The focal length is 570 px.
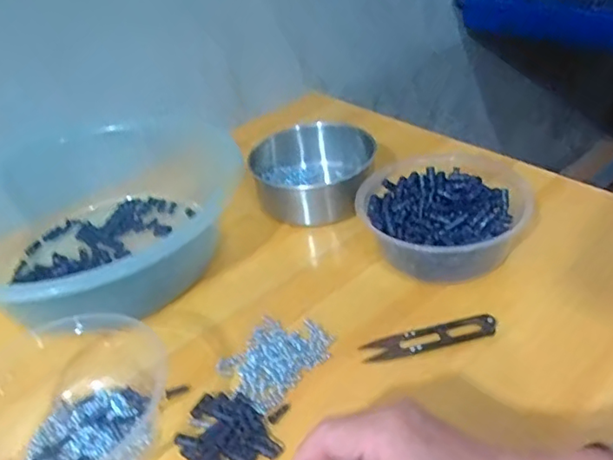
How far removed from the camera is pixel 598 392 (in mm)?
368

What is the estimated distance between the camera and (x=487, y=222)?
18.32 inches

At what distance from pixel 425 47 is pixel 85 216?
1.979 ft

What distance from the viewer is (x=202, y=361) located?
0.431 meters

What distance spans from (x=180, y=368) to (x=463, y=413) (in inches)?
8.14

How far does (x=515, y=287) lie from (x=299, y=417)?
0.200 metres

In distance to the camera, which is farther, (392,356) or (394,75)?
(394,75)

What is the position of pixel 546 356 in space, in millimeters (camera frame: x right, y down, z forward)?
(167, 88, 395)

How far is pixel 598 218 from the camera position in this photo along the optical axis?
1.638 feet

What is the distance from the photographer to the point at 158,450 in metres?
0.372

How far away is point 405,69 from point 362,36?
0.411 ft

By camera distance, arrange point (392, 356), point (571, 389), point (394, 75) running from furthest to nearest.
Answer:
point (394, 75)
point (392, 356)
point (571, 389)

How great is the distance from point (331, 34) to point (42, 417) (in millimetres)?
599

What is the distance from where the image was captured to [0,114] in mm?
580

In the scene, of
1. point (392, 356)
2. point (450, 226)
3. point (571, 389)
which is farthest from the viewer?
point (450, 226)

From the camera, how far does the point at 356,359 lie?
41.5 cm

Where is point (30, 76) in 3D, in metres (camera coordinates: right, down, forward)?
(-0.284, -0.158, 0.585)

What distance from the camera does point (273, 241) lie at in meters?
0.534

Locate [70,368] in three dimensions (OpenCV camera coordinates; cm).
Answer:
(-18.1, 10.6, 43.6)

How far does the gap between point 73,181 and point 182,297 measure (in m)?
0.221

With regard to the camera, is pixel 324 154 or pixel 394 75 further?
pixel 394 75

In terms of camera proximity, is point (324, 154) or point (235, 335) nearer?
point (235, 335)

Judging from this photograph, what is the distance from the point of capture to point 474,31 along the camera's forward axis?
3.041ft
